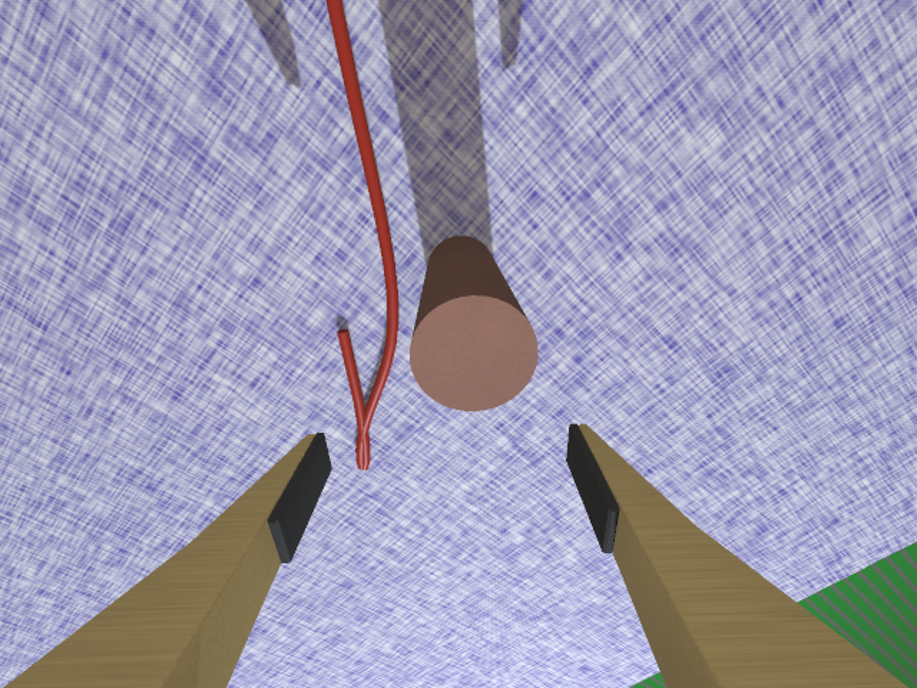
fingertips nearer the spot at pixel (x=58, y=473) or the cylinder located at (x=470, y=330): the cylinder located at (x=470, y=330)
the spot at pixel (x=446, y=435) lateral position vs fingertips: left: 0.3 cm
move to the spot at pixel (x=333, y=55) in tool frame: left: 3.8 cm / up: 10.2 cm / forward: 6.9 cm
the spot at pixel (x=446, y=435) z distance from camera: 18.6 cm
